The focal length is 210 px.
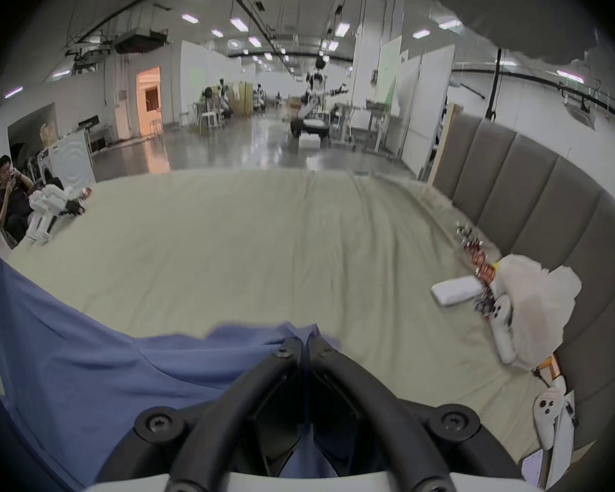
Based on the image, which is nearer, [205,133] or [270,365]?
[270,365]

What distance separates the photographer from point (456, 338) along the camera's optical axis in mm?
253

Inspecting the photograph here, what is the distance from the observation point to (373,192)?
61.9cm

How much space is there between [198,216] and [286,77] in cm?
646.3

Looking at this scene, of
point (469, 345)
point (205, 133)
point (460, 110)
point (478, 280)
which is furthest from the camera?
point (205, 133)

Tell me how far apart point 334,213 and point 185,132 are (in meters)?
5.605

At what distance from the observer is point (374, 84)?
3806 mm

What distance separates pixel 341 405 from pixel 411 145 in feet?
10.138

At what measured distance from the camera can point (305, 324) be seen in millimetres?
273

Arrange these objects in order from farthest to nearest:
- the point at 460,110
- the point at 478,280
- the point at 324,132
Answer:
the point at 324,132 → the point at 460,110 → the point at 478,280

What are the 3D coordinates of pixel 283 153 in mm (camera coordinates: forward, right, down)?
(2648, -336, -1269)

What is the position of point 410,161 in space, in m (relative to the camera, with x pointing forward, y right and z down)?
(2.456, 1.402, -1.169)

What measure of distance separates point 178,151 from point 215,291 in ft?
12.174

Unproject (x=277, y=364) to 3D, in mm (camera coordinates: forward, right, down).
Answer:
(75, -12, 49)

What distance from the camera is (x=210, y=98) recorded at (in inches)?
166.02

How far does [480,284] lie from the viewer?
338mm

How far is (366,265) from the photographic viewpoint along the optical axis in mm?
369

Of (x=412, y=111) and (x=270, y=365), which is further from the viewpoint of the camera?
(x=412, y=111)

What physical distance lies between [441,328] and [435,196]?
0.550 meters

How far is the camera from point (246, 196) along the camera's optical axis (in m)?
0.541

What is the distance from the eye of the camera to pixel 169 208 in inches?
18.84

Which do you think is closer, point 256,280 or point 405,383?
point 405,383

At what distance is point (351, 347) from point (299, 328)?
7.5 centimetres
